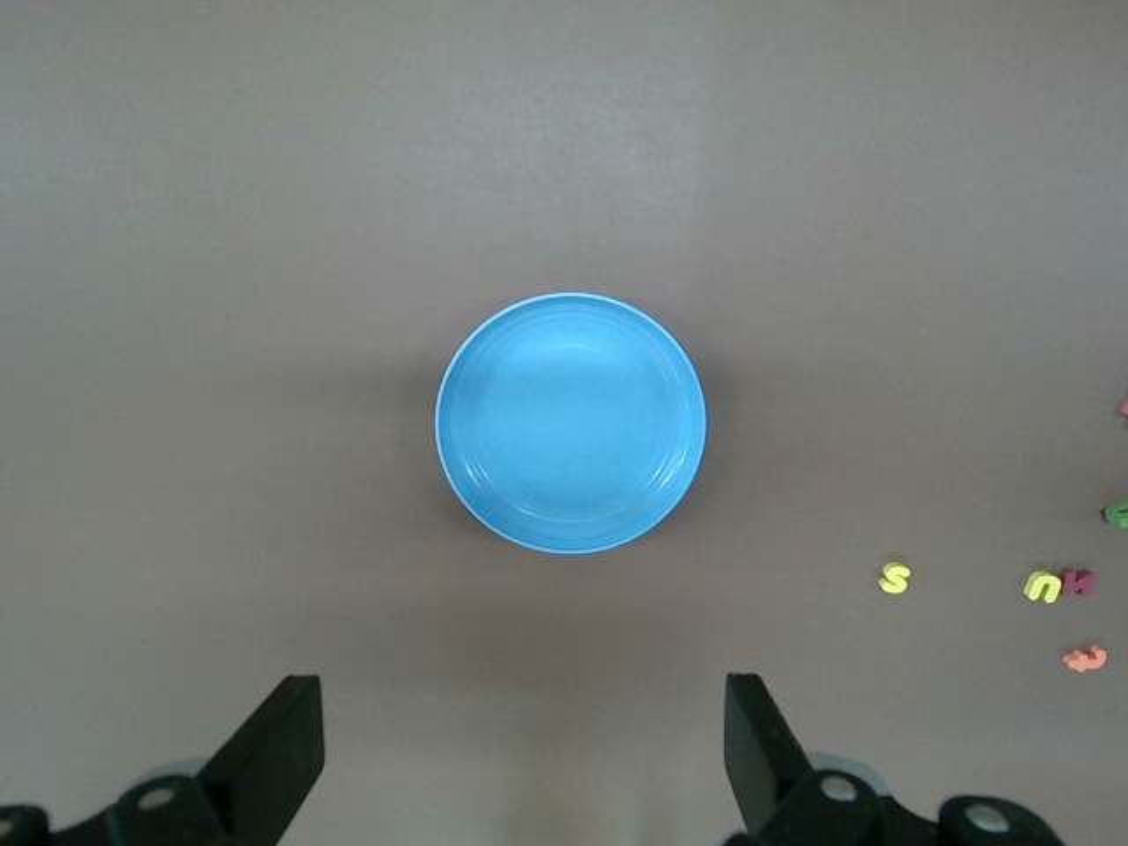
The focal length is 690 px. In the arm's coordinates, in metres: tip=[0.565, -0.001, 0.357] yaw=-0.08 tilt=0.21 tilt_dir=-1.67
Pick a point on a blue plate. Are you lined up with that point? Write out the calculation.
Blue plate: pixel (570, 423)
Where the gripper would land: (556, 374)
Gap right in the picture ≈ 0.009 m
Gap up in the picture ≈ -0.037 m
Picture right, in the arm's axes = (cos(yaw), sin(yaw)) = (cos(-0.08), sin(-0.08)) = (0.997, -0.080)
Picture up, in the arm's axes = (-sin(yaw), cos(yaw)) = (0.080, 0.997)
Move = gap right × picture right + gap up × picture up = 0.009 × (0.997, -0.080) + (-0.037) × (0.080, 0.997) = (0.006, -0.038) m
New position = tip + move = (0.565, -0.001) + (0.006, -0.038) = (0.571, -0.039) m
Distance to move = √(0.006² + (-0.038)²) = 0.038 m
Lined up (within 0.02 m)? 0.038 ≥ 0.02, so no
